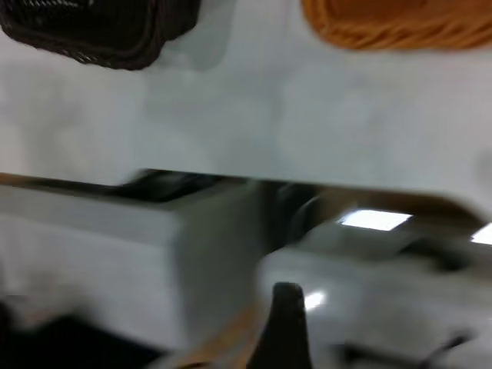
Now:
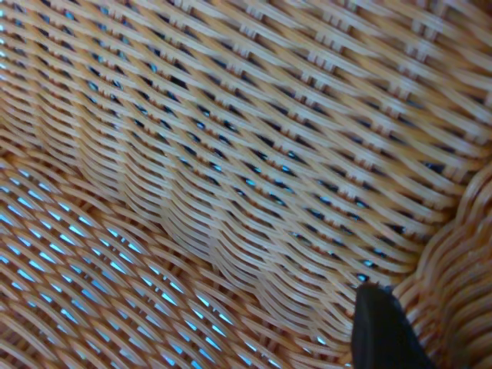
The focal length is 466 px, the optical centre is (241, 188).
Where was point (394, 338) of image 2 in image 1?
on the gripper
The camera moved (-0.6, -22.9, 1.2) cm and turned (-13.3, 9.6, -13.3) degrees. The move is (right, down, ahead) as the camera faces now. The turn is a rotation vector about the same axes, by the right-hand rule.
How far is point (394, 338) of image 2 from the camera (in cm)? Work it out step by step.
Same point in image 1: it moves with the camera, so can't triangulate
Depth ≈ 9.6 cm
